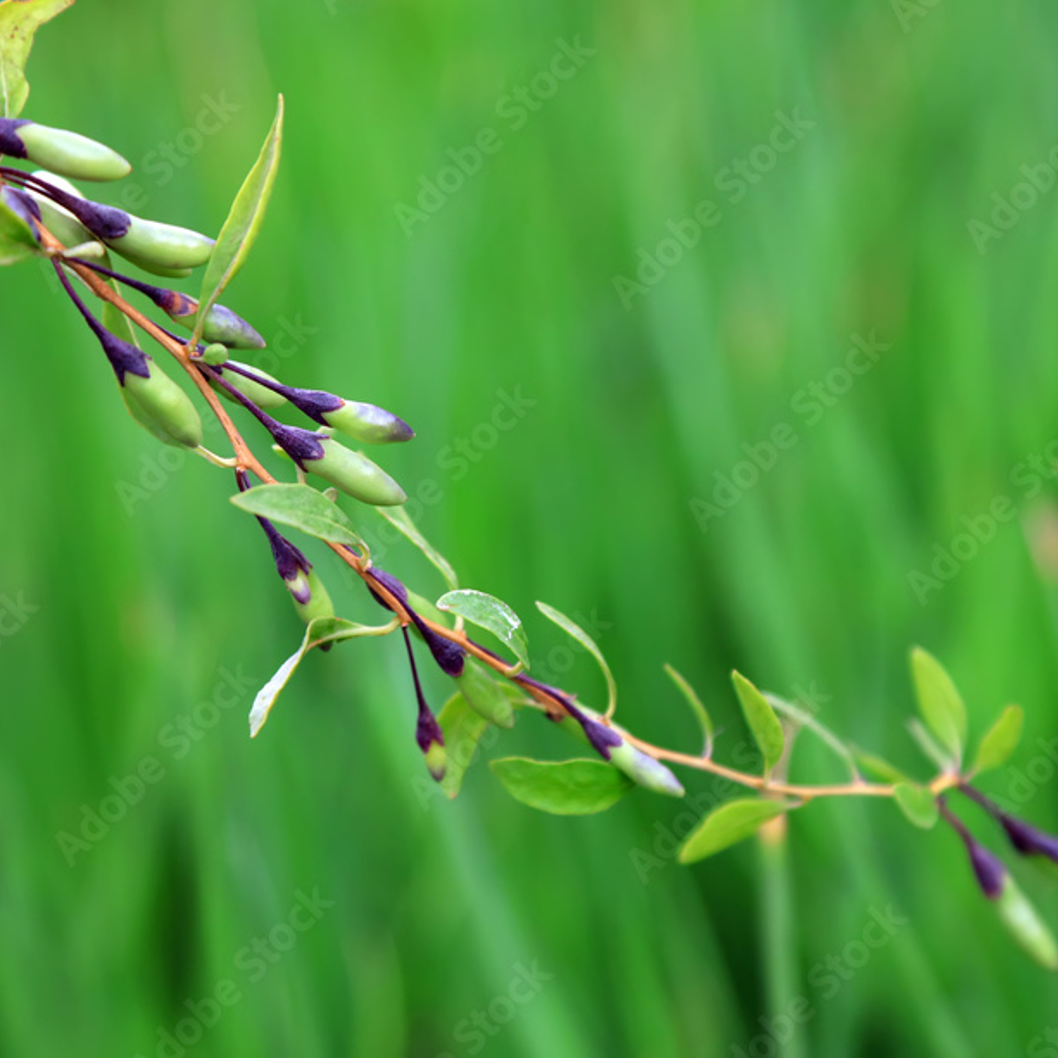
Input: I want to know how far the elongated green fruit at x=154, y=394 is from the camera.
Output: roughly 171mm
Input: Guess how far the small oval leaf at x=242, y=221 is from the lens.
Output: roughly 177mm
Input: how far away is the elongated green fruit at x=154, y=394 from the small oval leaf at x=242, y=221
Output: roughly 19mm
